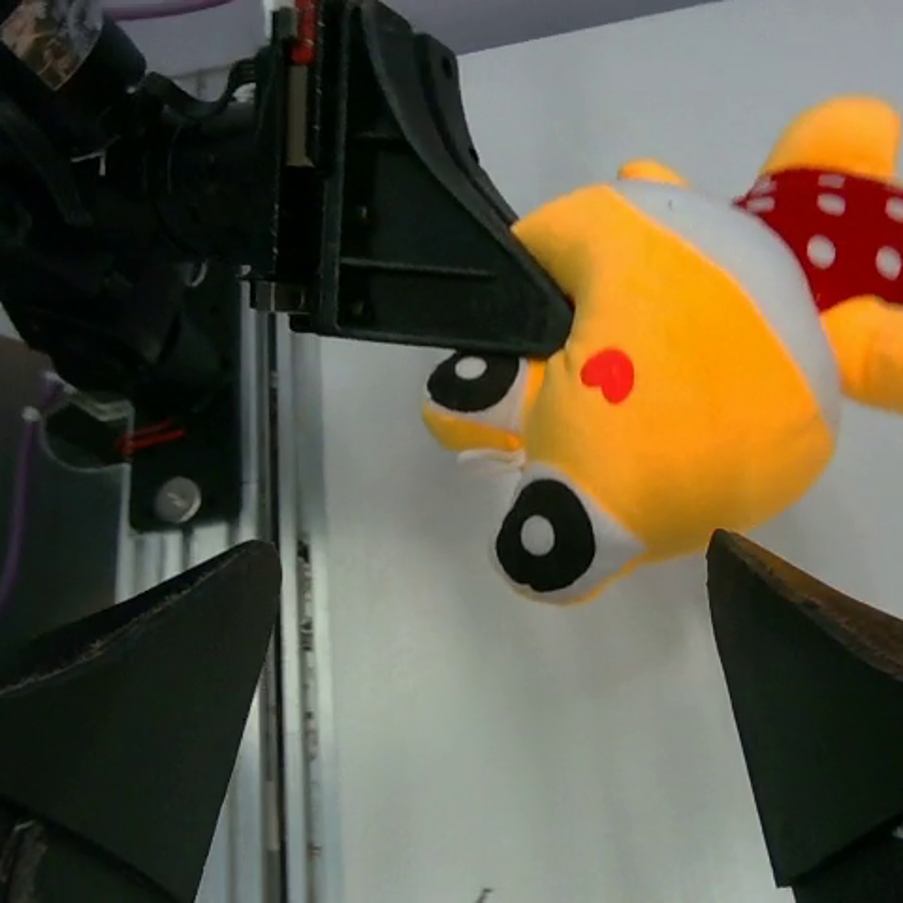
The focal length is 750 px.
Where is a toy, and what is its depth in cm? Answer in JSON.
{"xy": [683, 414], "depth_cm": 18.0}
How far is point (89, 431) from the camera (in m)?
0.486
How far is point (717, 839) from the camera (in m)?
0.359
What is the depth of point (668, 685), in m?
0.387
